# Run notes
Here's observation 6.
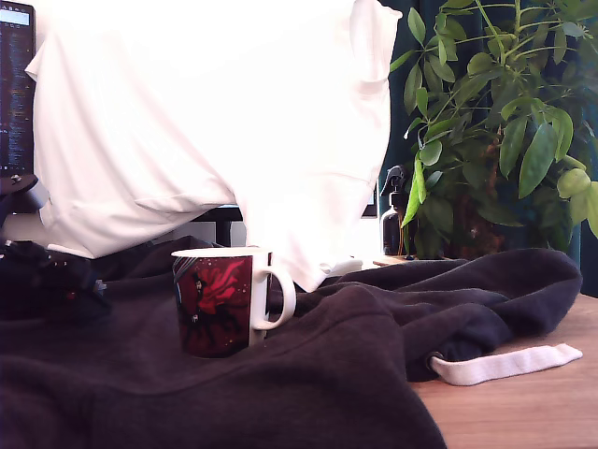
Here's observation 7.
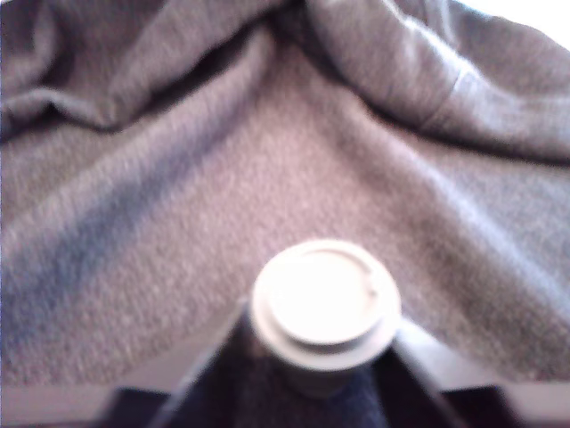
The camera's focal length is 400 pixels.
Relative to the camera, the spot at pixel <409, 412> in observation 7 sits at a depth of 92 mm.
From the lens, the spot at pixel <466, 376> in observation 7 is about 80 mm away.
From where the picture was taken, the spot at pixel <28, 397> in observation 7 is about 57 mm away.
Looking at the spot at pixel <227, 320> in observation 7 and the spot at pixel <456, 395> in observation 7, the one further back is the spot at pixel <227, 320> in observation 7.
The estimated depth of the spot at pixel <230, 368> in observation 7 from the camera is 107 mm.
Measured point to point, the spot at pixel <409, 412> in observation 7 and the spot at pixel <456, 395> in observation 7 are 26 mm apart.
